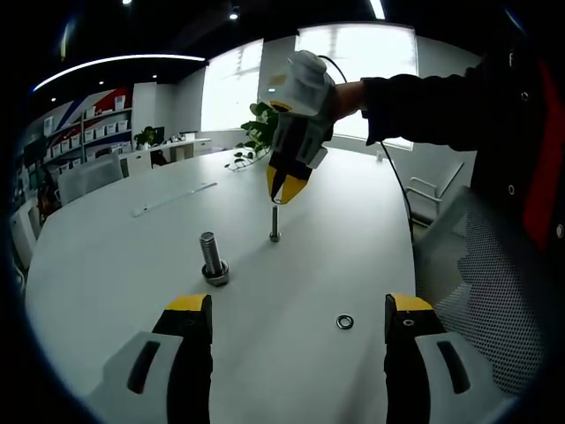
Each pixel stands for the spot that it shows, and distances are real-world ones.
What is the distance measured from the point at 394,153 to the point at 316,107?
2314 millimetres

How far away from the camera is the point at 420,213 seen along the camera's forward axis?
1.15 metres

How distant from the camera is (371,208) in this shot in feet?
1.55

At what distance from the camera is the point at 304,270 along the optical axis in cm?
25.1

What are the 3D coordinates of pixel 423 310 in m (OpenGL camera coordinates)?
(0.073, -0.053, -0.076)

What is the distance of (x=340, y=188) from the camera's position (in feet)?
1.98

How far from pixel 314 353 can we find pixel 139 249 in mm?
315

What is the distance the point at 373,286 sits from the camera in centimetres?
22.4

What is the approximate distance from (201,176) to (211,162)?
0.29 m

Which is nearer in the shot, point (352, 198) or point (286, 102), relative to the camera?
point (286, 102)

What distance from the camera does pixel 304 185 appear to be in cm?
25.1

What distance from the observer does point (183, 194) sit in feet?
1.55

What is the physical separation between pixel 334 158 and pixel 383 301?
3.607 feet

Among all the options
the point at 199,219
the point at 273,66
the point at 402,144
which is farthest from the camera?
the point at 273,66

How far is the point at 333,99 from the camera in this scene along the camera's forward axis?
0.20 meters

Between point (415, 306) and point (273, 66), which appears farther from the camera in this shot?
point (273, 66)

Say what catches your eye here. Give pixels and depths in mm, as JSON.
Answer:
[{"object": "seated washer", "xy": [207, 268], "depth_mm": 206}, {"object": "small bolt", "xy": [274, 223], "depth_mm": 296}]

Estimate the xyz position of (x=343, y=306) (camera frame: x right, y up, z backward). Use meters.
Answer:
(0.059, -0.106, -0.196)
